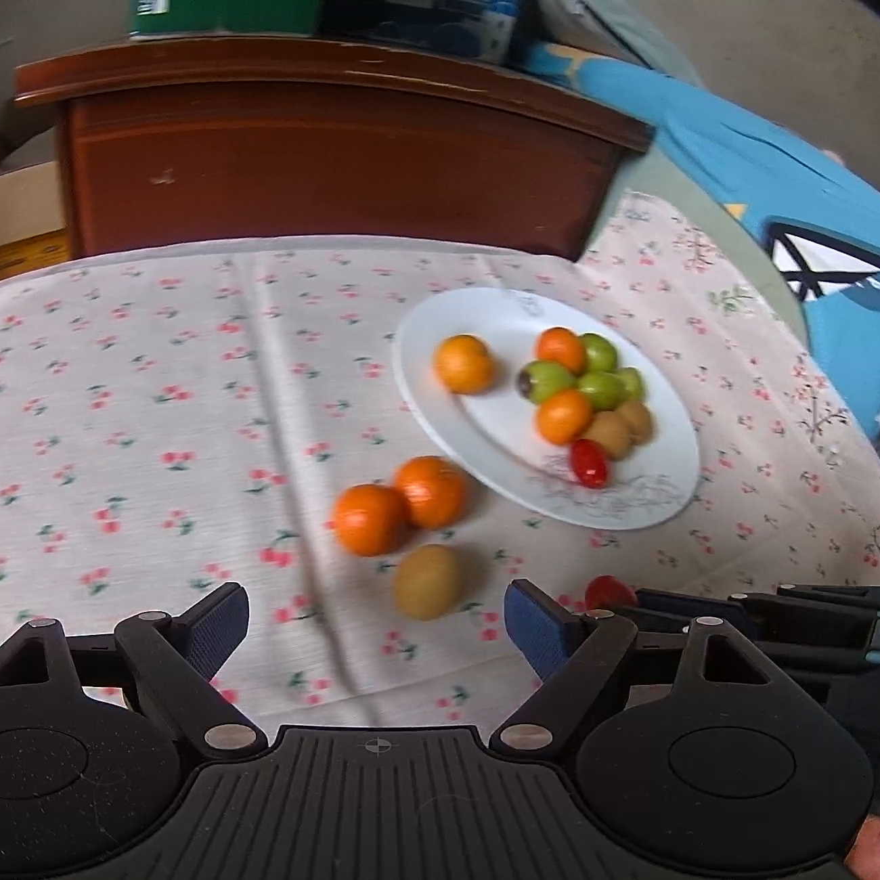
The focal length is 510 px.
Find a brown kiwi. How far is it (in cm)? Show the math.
Position in the image: (426, 582)
Endpoints: (426, 545), (429, 620)
Apparent size = sqrt((429 - 426)**2 + (620 - 545)**2) = 75 px
Physical size ~ 2.9 cm
Depth = focal length * physical size / apparent size = 510 * 2.9 / 75 = 19.7 cm
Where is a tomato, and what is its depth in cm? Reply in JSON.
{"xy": [606, 591], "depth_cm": 18.0}
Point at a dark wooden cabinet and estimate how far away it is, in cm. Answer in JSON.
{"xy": [338, 156], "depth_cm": 30.3}
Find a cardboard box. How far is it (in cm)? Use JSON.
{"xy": [13, 215], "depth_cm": 32.5}
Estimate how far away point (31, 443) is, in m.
0.21
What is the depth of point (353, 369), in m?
0.28
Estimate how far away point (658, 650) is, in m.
0.08
